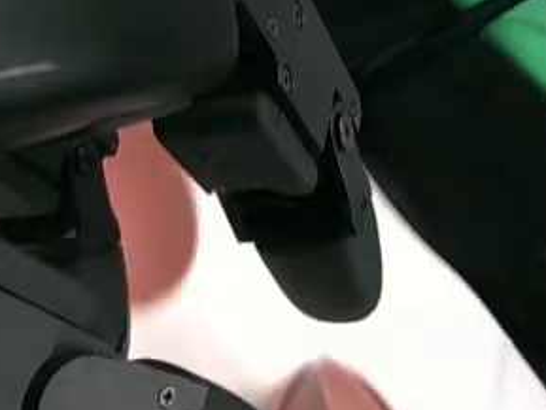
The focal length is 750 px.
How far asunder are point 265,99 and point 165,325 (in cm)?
26.3

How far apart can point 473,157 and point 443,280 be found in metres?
0.27

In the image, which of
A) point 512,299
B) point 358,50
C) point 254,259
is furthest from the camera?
point 512,299

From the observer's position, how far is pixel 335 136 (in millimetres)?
129

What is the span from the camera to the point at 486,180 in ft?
2.83

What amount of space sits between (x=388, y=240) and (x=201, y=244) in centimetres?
21.3

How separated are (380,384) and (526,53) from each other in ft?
1.48

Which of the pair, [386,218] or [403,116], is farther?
[403,116]

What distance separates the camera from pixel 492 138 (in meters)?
0.84

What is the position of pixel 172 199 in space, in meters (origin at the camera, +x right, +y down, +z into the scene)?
(-0.041, -0.002, 0.308)

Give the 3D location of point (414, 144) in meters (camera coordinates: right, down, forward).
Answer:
(0.160, -0.068, 0.865)

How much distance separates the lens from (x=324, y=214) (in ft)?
0.44

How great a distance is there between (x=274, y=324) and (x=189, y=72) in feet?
1.17

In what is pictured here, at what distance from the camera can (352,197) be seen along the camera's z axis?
0.445ft

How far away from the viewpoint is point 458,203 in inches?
34.87

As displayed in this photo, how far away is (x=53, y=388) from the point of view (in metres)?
0.10

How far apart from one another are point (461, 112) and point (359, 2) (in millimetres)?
164

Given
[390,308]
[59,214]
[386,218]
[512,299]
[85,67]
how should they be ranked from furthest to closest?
[512,299] → [386,218] → [390,308] → [59,214] → [85,67]

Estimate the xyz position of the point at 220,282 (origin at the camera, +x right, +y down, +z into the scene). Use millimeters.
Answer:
(-29, 43, 407)

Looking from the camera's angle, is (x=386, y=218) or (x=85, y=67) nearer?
(x=85, y=67)

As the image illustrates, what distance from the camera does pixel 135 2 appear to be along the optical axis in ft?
0.25

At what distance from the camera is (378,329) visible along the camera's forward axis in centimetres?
51.3

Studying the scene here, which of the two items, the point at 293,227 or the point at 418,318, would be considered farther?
the point at 418,318
